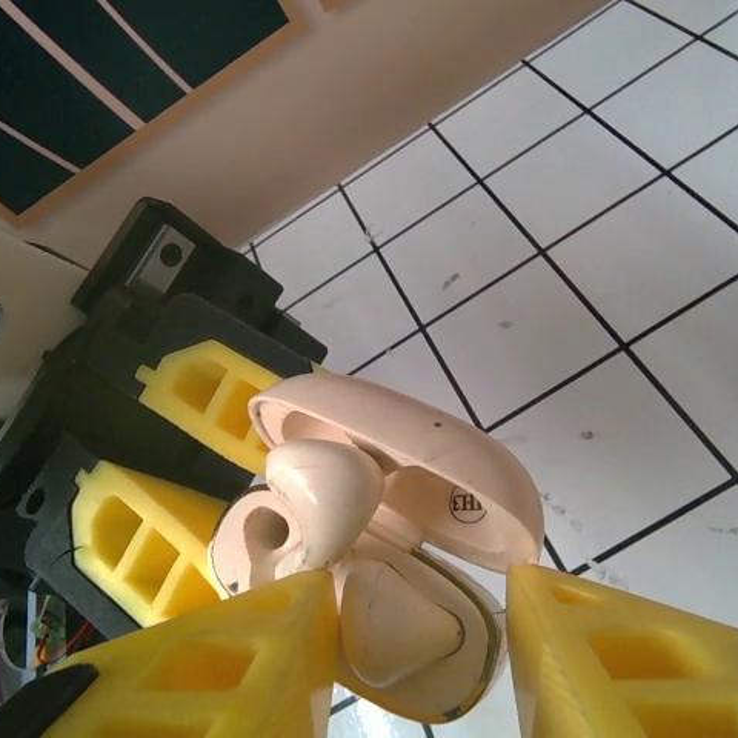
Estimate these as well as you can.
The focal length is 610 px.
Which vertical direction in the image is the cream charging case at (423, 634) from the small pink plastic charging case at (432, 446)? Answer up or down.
Down.
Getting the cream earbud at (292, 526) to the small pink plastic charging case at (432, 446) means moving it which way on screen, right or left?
Right.
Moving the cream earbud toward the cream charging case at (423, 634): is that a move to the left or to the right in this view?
Right.
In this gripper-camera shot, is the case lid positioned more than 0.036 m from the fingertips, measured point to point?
No.
